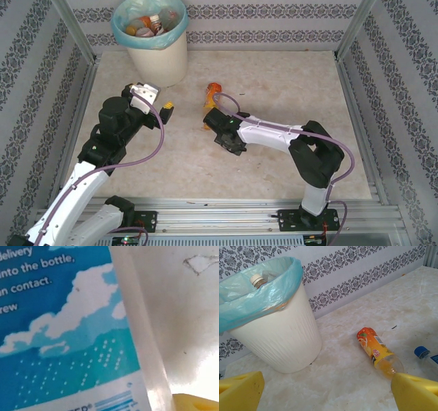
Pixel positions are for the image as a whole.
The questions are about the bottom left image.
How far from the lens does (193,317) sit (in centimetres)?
11.6

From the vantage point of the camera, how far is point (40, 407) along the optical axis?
0.184 ft

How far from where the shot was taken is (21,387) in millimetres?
55

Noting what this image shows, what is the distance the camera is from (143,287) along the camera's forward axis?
0.114m

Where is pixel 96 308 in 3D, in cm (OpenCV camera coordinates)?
(-0.3, -0.4, 5.7)

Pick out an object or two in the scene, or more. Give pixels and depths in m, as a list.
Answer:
- blue-labelled bottle (23, 290): 0.053 m

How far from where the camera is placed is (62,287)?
0.180 feet

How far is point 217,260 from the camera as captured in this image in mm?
109

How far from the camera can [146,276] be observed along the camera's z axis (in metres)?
0.113

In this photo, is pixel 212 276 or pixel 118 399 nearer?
pixel 118 399

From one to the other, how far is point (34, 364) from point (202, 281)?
81 mm

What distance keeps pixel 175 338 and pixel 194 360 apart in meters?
0.013

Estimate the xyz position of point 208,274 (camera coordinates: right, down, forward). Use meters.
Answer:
(0.039, -0.021, 0.111)

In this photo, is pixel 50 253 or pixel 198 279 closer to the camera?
pixel 50 253

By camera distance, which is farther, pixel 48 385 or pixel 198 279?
pixel 198 279

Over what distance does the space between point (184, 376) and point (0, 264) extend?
9.4 centimetres

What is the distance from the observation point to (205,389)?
0.124 meters

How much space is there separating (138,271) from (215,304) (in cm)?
3.3
